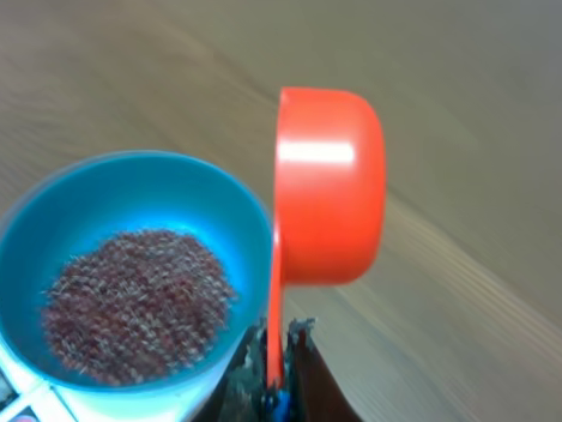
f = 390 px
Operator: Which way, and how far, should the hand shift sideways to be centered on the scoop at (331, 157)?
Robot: 1.1 cm to the right
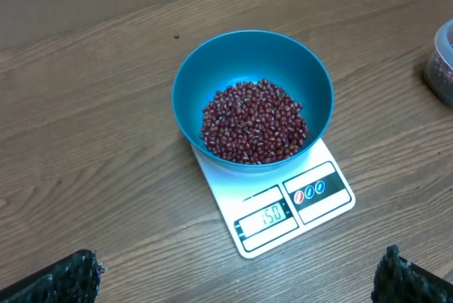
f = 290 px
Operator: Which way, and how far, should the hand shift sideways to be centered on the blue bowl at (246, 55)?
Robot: 0.6 cm to the right
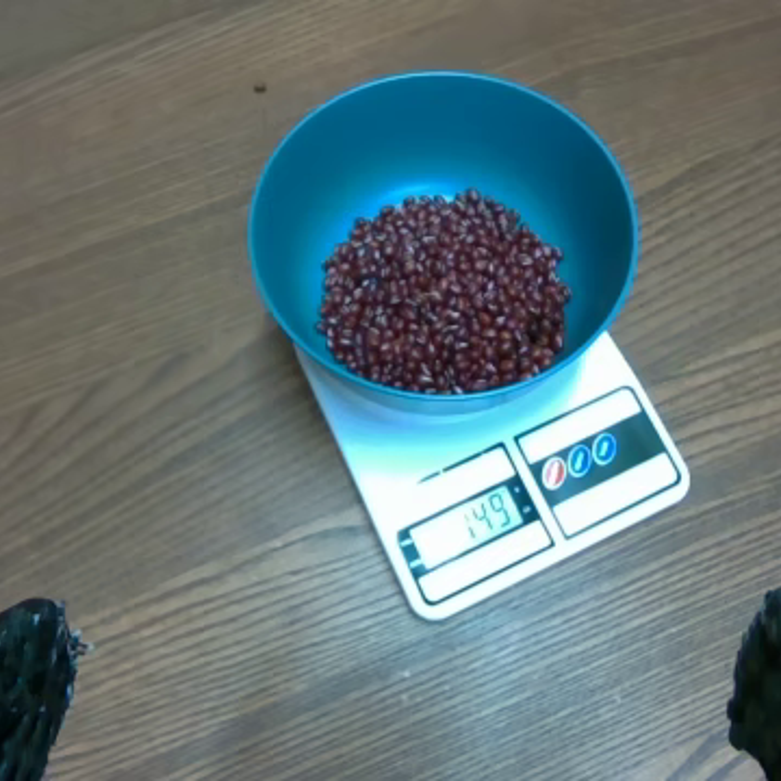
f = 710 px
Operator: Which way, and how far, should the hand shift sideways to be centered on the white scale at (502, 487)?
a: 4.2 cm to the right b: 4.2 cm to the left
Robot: a: 4.2 cm to the right
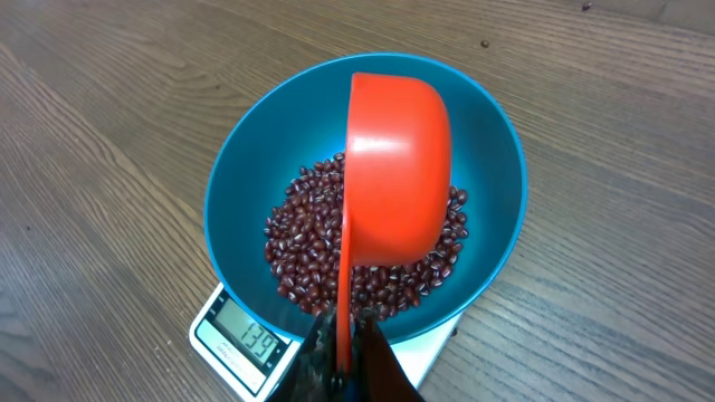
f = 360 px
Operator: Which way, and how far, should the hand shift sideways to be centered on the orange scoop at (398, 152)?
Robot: 1.1 cm to the right
